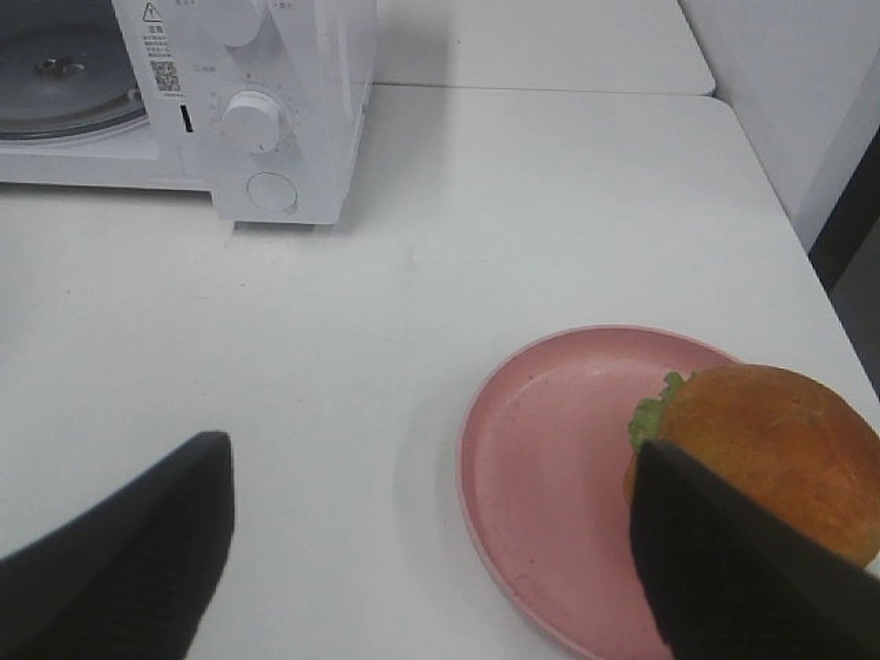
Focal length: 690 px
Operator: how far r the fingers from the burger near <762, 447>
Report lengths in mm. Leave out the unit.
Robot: 190
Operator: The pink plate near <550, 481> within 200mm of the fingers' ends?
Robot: No.
